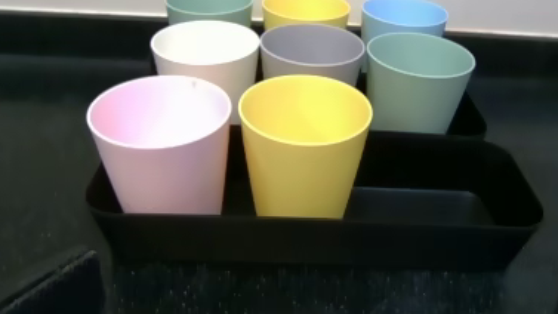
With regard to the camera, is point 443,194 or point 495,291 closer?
point 495,291

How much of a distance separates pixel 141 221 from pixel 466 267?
0.197 metres

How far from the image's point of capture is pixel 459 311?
27.4cm

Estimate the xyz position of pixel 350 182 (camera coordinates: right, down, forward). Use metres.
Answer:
(0.043, 0.015, 0.286)

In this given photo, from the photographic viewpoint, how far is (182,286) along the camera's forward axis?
284 mm

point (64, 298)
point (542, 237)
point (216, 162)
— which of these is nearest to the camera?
point (64, 298)

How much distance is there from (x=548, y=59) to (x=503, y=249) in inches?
13.20

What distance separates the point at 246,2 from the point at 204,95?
0.651ft

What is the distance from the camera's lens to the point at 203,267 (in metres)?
0.297

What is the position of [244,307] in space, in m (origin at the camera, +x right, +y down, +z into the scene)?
(-0.019, 0.084, 0.274)

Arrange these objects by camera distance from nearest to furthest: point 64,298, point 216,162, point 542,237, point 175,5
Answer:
point 64,298
point 216,162
point 542,237
point 175,5

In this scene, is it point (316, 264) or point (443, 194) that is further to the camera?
point (443, 194)

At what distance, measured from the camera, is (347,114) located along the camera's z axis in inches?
11.94

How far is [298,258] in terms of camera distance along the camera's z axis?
0.959 ft

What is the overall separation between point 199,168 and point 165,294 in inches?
3.09

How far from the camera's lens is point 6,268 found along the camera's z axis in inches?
11.55

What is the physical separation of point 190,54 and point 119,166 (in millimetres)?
156

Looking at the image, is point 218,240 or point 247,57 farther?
point 247,57

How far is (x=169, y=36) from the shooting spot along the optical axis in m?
0.373

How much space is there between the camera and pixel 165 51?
36.9 centimetres

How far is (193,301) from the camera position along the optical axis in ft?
0.908

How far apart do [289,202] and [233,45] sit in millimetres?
161

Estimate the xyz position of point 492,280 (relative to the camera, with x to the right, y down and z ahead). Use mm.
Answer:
(133, 77, 292)
